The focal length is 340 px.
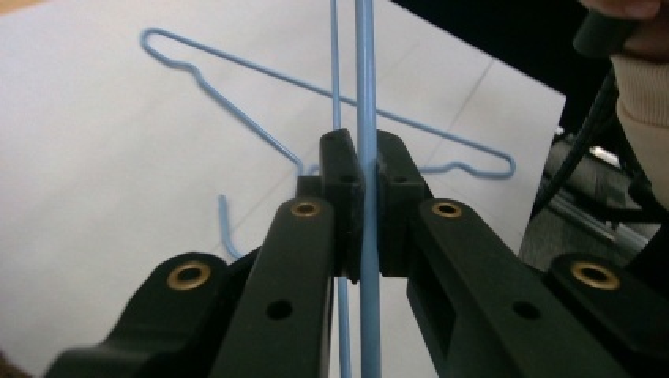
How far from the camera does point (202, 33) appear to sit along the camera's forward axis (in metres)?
0.36

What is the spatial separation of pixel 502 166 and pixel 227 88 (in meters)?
0.28

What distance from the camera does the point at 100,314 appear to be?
7.92 inches

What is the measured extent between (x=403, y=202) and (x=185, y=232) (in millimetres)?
197

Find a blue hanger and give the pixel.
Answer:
(365, 71)

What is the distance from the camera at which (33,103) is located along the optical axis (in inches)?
10.52

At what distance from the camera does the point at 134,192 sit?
0.810 feet

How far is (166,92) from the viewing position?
304mm

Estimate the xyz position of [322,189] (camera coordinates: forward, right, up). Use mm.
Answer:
(90, -3, 0)

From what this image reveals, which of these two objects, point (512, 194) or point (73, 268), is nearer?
point (73, 268)

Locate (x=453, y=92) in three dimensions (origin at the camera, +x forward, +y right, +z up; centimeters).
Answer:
(39.7, 14.1, 11.2)

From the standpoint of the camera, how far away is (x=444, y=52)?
1.434 ft

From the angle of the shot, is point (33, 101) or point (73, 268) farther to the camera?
point (33, 101)

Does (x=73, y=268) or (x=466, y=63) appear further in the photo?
(x=466, y=63)

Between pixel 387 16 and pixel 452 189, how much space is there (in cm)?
27.2

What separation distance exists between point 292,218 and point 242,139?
0.764ft

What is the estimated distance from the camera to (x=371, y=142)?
0.341 ft

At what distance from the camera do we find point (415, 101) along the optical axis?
1.224ft
